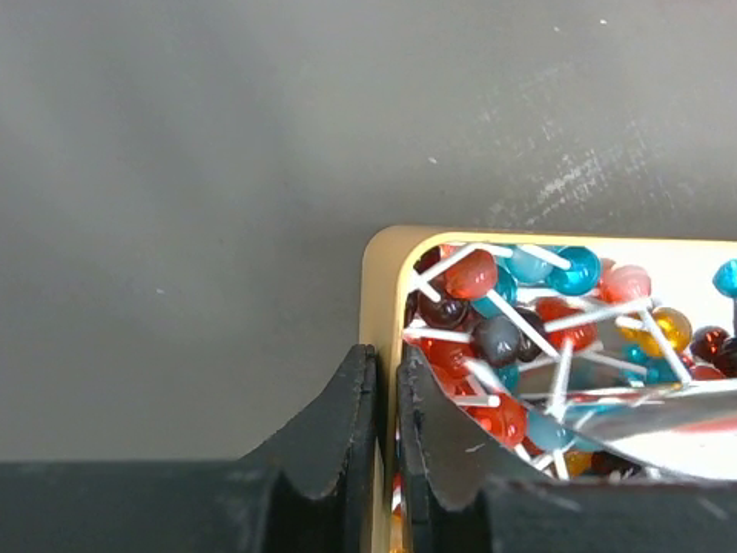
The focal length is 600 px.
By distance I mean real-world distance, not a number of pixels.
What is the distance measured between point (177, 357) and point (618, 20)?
0.525 feet

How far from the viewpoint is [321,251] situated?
0.17 meters

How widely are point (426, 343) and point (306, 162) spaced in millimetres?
59

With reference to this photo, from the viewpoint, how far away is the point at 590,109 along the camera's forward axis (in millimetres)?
177

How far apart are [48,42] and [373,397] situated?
0.404ft

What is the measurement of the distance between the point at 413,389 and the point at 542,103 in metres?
0.10

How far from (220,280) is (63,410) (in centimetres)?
5.6

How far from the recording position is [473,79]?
17.0cm

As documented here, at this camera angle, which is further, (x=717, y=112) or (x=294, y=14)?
(x=717, y=112)

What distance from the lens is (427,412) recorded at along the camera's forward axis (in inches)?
3.89

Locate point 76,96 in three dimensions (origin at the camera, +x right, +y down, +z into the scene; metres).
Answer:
(-0.075, -0.046, 0.155)

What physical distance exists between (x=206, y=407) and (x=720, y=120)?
0.586 ft

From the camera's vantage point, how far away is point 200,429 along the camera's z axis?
17.1 centimetres

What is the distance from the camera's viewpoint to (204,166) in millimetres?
162

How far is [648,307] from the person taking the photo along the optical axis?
0.17 metres

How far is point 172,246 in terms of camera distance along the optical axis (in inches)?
6.44

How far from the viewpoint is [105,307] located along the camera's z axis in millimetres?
163

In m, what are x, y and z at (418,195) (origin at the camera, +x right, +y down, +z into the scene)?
(0.014, -0.023, 0.172)

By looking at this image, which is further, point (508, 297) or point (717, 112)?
point (717, 112)

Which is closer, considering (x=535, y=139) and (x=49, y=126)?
(x=49, y=126)

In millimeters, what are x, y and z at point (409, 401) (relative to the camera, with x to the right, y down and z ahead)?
(7, 22, 105)
